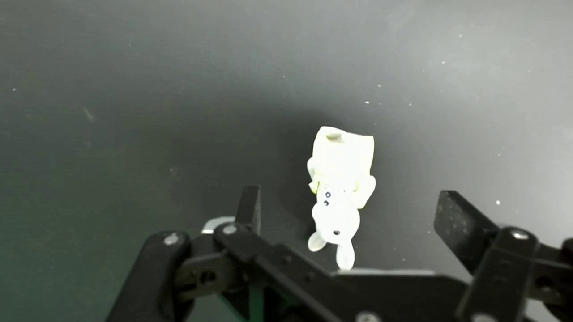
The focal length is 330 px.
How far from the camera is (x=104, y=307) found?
0.289m

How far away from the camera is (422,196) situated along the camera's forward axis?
0.785ft

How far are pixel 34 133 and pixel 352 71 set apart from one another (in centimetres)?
23.3

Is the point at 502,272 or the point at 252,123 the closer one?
the point at 502,272

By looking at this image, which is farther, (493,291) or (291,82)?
(291,82)

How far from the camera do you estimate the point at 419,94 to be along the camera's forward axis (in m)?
0.217

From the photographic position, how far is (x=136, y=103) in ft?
0.755

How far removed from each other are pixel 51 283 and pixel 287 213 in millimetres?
217

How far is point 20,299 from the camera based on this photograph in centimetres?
29.2

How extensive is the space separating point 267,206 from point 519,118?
0.601 ft

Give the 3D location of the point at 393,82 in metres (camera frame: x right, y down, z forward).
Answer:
(0.069, -0.052, 0.216)

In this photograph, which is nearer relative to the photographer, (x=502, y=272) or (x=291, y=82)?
(x=502, y=272)

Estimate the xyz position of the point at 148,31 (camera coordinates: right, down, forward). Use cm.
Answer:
(-9.2, -8.6, 21.5)

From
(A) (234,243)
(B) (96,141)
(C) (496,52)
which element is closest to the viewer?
(A) (234,243)

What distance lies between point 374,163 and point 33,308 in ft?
1.061

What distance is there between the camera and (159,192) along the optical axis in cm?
25.1

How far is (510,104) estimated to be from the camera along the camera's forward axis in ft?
0.708

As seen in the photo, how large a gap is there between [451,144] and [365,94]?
2.76 inches

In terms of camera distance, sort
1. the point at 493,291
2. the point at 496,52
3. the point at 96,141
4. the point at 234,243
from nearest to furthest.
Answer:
the point at 493,291, the point at 234,243, the point at 496,52, the point at 96,141

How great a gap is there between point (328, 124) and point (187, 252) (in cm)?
14.6

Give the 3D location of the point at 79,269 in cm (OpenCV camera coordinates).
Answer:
(-17.7, 9.1, 27.8)

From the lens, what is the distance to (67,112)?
235 mm

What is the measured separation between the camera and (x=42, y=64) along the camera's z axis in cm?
22.6
